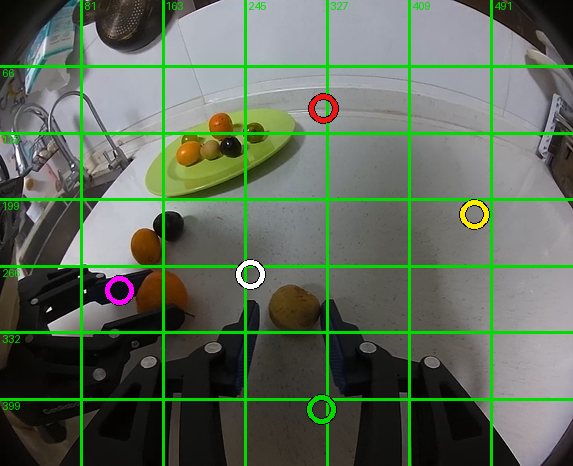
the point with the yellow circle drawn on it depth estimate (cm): 15.5
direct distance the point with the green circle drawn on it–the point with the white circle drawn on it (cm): 10.3
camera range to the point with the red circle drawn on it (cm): 31.7
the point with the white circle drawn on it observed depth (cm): 15.7
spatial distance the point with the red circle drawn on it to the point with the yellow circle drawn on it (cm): 28.4
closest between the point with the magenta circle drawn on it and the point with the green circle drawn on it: point with the green circle drawn on it
